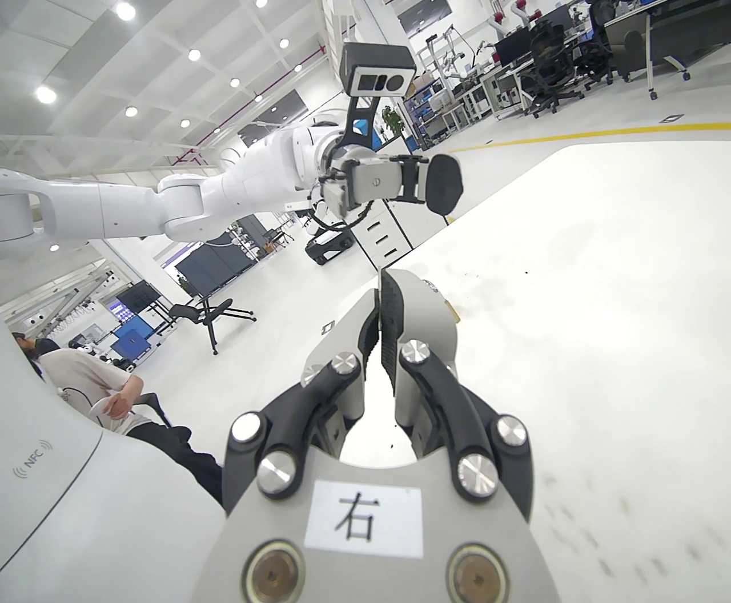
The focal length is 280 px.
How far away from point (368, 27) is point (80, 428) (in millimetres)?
6318

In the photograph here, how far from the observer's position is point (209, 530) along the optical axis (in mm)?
321

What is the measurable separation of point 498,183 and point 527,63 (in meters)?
2.959

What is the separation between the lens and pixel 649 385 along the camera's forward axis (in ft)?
0.550

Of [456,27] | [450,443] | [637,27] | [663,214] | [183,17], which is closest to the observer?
[450,443]

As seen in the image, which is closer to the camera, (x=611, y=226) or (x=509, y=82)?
(x=611, y=226)

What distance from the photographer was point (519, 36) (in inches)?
158.87

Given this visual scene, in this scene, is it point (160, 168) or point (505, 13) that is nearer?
point (505, 13)

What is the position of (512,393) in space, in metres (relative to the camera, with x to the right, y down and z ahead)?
(0.121, 0.084, 0.225)

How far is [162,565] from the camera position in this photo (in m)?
0.247

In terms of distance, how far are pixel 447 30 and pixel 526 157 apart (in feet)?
15.655

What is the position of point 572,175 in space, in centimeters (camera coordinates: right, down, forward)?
(33.7, -19.5, 43.0)

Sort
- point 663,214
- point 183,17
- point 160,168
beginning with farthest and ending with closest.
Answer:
point 160,168, point 183,17, point 663,214

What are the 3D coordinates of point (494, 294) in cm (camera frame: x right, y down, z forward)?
(15.5, 0.2, 33.0)

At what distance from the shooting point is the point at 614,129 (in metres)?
2.260

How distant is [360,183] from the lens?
275 mm

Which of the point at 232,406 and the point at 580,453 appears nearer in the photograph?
the point at 580,453

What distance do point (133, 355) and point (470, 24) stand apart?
963.1 cm

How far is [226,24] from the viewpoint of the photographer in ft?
12.323

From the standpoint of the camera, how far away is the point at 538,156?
2.831 metres

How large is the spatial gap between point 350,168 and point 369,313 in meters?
0.206

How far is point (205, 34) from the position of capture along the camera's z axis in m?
3.698
